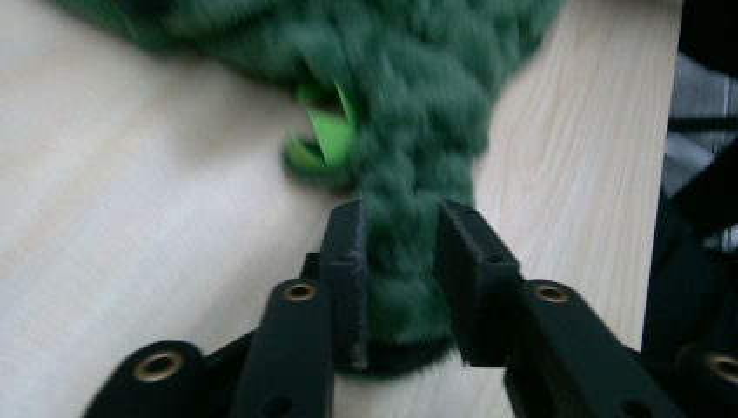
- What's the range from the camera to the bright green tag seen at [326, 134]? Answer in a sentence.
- Along the camera's viewing axis, the bright green tag seen at [326, 134] is 5.5 in out.
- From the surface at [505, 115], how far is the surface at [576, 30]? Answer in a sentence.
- Taking depth into account, the surface at [505, 115] and the surface at [576, 30] are 4.1 in apart.
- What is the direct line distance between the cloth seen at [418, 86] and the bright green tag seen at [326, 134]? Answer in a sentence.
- The cloth seen at [418, 86] and the bright green tag seen at [326, 134] sit about 1.7 in from each other.
